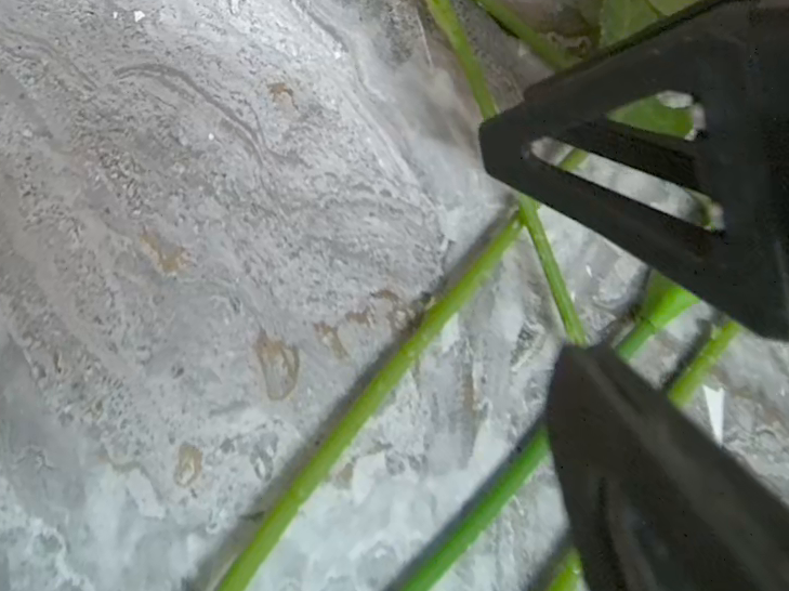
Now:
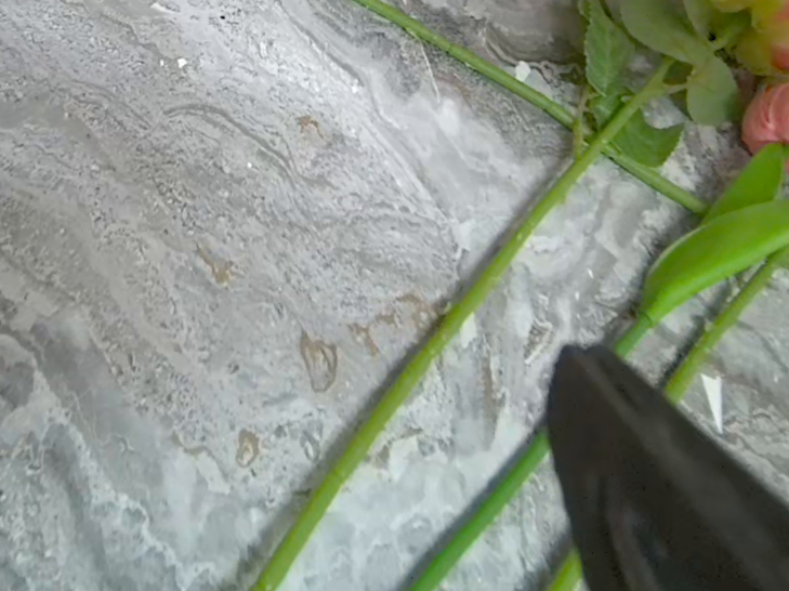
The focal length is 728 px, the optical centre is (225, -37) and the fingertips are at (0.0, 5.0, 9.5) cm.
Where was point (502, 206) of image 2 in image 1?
[495, 193]
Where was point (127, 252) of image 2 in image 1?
[59, 234]
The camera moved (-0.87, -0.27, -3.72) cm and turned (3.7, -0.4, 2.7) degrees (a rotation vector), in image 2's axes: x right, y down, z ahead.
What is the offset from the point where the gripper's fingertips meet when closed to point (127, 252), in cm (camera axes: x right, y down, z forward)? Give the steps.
Same point in image 1: (59, 234)
Lens distortion: small
With the camera's turn undone = (59, 234) rotated by (-3.7, 0.4, -2.7) degrees = (74, 296)
Disparity in x = 74 - 127 = -53 px
Pixels from centre = 74 - 225 = -151 px
Depth = (focal length × move right - pixels from centre × move ahead) / disparity = (728 × (-0.87) - (-151) × (-3.72)) / (-53) = (-633.36 - 561.72) / (-53) = -1195.08 / (-53) = 22.5 cm
Right of the camera ≈ -3.0 cm
Down from the camera ≈ 8.4 cm
Offset = (right, down, depth) - fingertips = (-3.0, 8.4, 22.5) - (0.0, 5.0, 9.5) = (-3.0, 3.4, 13.0) cm
Between the fingers? no
